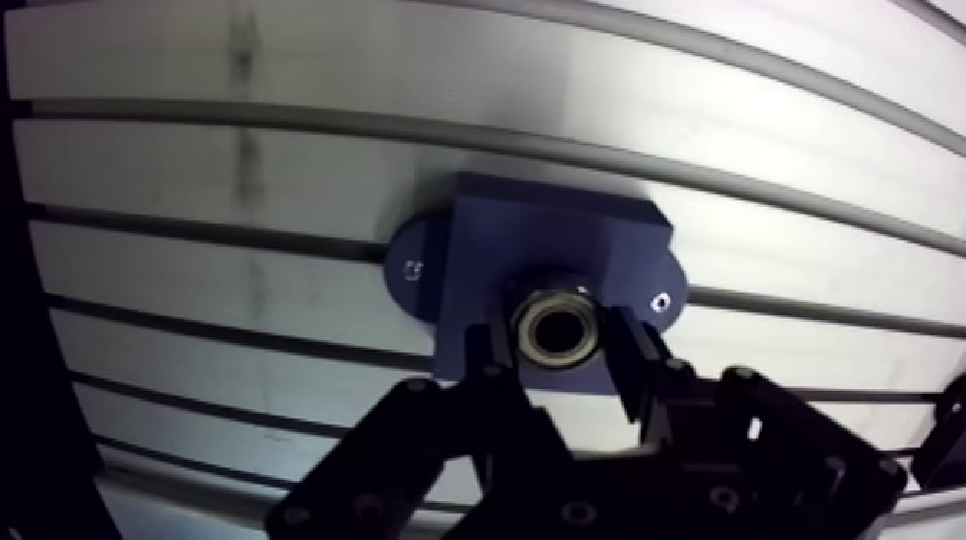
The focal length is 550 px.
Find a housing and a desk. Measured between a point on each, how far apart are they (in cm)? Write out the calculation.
Housing: pixel (554, 244), depth ≈ 18.2 cm
Desk: pixel (288, 86), depth ≈ 17.9 cm
Difference in the image plane ≈ 10.7 cm
Depth difference = 18.2 - 17.9 = 0.3 cm
Total distance = sqrt(difference in the image plane^2 + depth difference^2) = sqrt(10.7^2 + 0.3^2) = 10.7 cm
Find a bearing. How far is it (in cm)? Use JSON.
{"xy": [558, 326], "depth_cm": 18.0}
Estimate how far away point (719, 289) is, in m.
0.223
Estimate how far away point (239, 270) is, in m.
0.215
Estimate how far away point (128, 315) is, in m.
0.232
